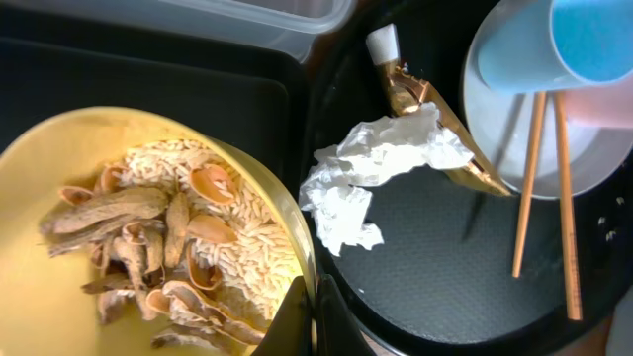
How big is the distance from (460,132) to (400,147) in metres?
0.057

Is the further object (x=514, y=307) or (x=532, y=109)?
(x=514, y=307)

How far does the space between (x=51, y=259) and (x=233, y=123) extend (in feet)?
0.487

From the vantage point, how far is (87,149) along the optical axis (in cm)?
11.7

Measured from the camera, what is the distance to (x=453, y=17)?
0.898 feet

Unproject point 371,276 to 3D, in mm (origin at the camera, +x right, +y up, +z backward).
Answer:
(47, -84, -277)

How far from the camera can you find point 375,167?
23.5 cm

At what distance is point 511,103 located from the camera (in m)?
0.288

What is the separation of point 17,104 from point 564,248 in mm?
437

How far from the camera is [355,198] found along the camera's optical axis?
0.762 ft

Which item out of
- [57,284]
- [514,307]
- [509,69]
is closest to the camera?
[57,284]

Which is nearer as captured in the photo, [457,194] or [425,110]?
[425,110]

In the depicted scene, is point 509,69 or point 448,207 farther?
point 448,207

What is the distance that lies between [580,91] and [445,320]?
0.232m

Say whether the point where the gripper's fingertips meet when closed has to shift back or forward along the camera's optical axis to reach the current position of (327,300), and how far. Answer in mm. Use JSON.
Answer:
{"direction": "back", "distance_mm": 20}

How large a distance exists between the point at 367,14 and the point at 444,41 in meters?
0.078

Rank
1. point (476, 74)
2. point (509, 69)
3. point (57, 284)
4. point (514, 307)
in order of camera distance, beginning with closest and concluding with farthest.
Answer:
point (57, 284), point (509, 69), point (476, 74), point (514, 307)

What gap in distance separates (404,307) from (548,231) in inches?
6.35

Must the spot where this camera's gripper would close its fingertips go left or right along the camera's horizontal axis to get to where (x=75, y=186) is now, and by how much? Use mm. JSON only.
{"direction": "left", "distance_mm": 93}

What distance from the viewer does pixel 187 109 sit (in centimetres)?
23.9

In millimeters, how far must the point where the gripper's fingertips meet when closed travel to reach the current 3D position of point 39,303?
107

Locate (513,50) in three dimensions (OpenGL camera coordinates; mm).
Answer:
(142, 92, -229)

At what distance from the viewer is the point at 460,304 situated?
0.972 ft

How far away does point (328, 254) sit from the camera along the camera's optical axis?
0.874ft

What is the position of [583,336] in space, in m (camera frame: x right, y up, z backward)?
(0.251, -0.149, -0.300)

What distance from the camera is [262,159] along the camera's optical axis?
251 millimetres

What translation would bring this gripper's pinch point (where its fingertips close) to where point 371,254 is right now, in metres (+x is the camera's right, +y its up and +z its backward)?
(0.048, -0.031, -0.181)
